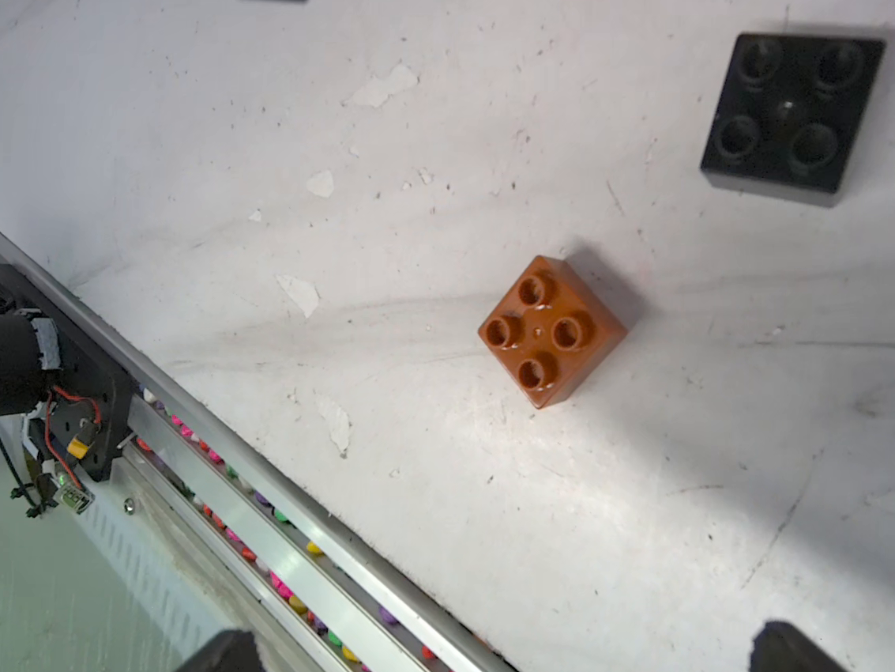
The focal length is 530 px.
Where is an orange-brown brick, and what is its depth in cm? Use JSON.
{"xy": [547, 331], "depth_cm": 15.8}
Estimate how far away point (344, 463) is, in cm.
23.1
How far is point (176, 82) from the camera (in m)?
0.283
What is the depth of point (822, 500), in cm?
14.2
